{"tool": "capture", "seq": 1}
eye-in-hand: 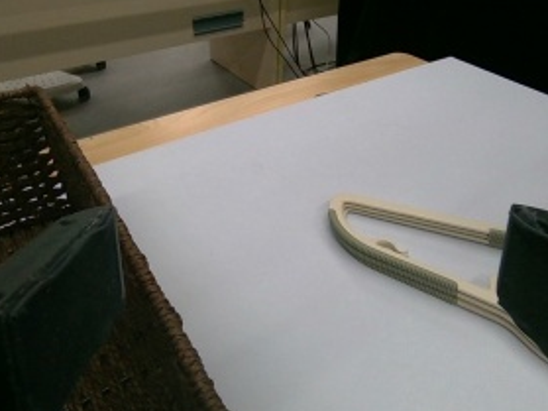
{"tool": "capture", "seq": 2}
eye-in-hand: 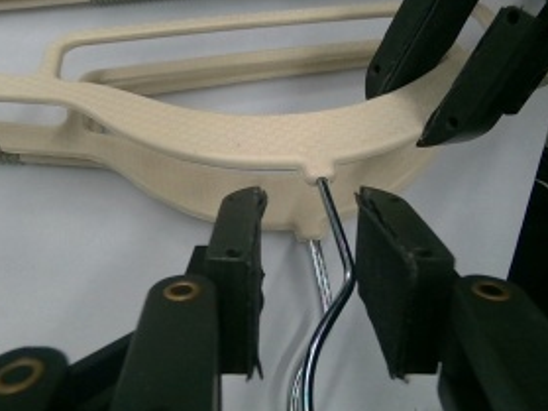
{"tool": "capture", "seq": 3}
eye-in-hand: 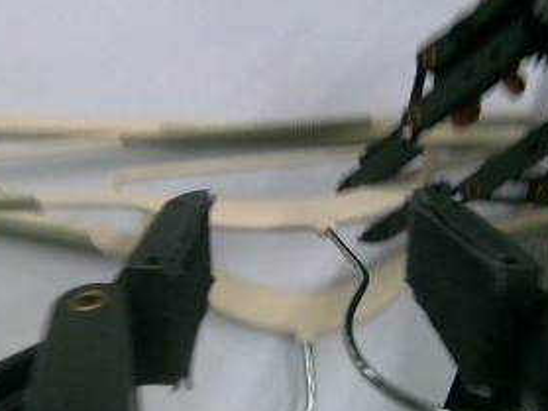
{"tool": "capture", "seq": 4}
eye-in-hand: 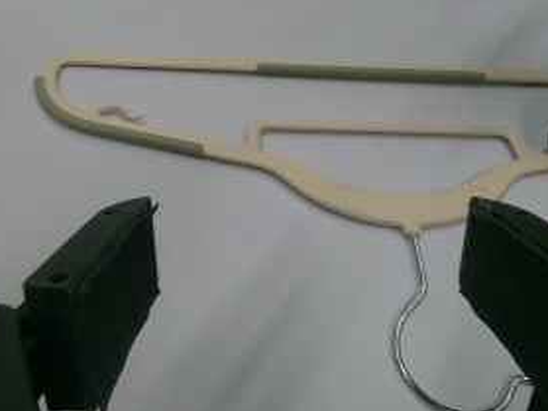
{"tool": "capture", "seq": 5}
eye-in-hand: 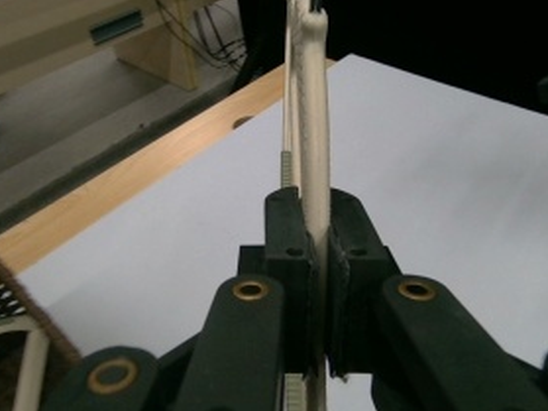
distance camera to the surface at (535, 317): 38.0 centimetres
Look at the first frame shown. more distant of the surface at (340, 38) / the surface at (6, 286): the surface at (340, 38)
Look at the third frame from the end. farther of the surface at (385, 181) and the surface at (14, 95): the surface at (14, 95)
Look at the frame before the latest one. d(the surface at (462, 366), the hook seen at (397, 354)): 2.5 centimetres
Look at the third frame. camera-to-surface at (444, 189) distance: 16.3 centimetres
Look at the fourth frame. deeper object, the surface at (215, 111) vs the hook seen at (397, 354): the surface at (215, 111)
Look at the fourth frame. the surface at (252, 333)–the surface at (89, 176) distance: 11.6 centimetres
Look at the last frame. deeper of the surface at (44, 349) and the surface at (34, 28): the surface at (34, 28)
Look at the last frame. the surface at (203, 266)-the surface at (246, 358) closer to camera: the surface at (246, 358)
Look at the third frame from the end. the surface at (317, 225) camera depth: 16.4 centimetres
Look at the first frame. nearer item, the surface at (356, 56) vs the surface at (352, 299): the surface at (352, 299)
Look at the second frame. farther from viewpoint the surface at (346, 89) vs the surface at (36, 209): the surface at (346, 89)
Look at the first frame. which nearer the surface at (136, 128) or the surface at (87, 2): the surface at (136, 128)
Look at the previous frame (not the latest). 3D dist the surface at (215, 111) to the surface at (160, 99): 3.5 centimetres
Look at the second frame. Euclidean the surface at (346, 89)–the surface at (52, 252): 12.8 centimetres
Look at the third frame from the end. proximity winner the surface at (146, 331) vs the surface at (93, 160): the surface at (146, 331)
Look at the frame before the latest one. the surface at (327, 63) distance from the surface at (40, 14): 21.1 centimetres
